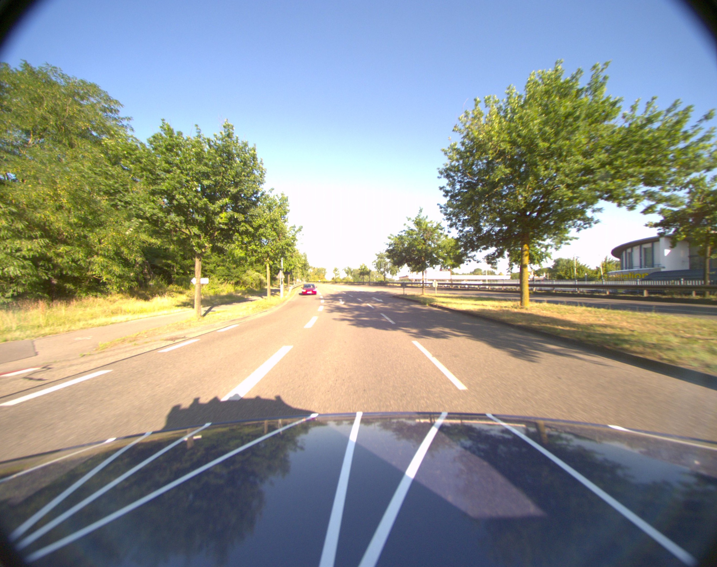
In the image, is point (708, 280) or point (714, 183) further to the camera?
point (708, 280)

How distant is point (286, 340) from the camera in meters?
8.05

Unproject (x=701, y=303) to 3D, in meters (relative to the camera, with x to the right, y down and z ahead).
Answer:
(16.34, 0.80, 12.02)

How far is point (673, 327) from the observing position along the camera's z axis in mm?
7020

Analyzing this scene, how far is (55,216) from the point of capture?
1208 cm

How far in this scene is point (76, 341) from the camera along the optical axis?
8343 mm

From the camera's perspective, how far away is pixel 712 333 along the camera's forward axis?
622 centimetres

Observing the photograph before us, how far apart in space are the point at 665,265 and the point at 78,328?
138 ft

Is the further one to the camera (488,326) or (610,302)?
(610,302)

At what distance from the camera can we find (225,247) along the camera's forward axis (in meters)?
11.8

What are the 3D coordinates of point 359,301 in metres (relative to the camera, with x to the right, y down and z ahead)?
(-0.04, 1.35, 22.61)

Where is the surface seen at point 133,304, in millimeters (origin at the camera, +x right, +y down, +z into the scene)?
(-14288, 1116, 15867)

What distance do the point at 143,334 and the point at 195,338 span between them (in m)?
2.13

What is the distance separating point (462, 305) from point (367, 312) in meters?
5.25

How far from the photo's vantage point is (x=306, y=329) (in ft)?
32.4

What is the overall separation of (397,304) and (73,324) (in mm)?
16447

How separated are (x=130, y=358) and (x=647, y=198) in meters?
15.2

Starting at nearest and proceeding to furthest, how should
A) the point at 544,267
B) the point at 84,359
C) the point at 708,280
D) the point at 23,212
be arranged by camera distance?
the point at 84,359 → the point at 23,212 → the point at 708,280 → the point at 544,267

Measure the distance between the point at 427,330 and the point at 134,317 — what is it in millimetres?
13981

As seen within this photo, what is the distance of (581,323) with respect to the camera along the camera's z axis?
8182 millimetres

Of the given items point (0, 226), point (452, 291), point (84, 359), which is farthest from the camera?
point (452, 291)

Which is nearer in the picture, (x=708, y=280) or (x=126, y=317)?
(x=126, y=317)

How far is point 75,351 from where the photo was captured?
7469 mm
